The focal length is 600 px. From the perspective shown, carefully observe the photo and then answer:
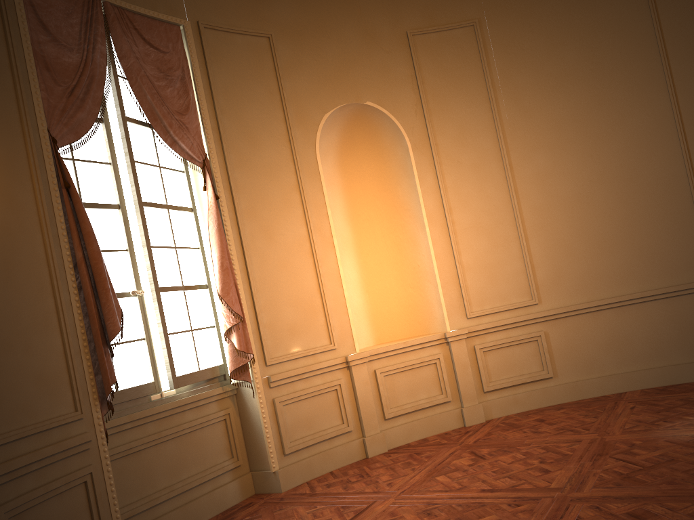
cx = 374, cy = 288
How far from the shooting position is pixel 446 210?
570 centimetres

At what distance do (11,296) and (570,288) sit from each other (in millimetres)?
4575

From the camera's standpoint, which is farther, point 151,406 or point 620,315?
point 620,315

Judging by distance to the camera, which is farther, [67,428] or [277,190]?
[277,190]

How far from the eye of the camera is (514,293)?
5.75 m

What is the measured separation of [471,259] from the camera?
226 inches

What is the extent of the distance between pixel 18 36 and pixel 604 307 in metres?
5.04

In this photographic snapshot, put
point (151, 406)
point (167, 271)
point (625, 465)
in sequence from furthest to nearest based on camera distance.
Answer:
point (167, 271) → point (151, 406) → point (625, 465)

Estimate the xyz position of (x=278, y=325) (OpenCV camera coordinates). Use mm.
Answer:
(-782, 305, 4869)

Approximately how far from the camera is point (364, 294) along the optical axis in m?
5.87

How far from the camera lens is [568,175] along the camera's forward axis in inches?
226

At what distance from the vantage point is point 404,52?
576 centimetres

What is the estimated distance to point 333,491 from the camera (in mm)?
4364

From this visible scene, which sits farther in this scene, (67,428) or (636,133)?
(636,133)

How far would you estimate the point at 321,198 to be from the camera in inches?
209

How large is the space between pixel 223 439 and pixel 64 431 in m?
1.51

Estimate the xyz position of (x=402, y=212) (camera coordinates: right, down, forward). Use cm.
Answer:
(28, -73, 589)

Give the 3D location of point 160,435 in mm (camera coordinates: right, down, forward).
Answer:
(-1462, 1005, 4097)

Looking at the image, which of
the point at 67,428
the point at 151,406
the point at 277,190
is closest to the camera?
the point at 67,428

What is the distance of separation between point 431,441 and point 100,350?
2.91 m

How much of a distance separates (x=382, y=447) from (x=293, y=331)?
4.20 feet

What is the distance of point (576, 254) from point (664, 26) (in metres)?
2.18

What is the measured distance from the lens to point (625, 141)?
18.4 feet
